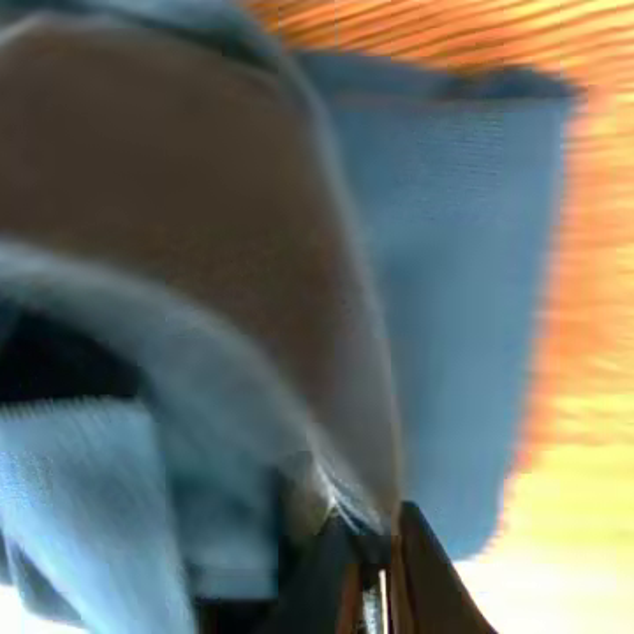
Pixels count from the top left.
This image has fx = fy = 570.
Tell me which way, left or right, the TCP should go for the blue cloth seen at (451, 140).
right
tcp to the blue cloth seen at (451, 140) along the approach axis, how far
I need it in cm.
7.0
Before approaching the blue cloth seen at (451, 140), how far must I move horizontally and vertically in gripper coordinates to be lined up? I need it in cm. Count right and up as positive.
1.6, 5.3
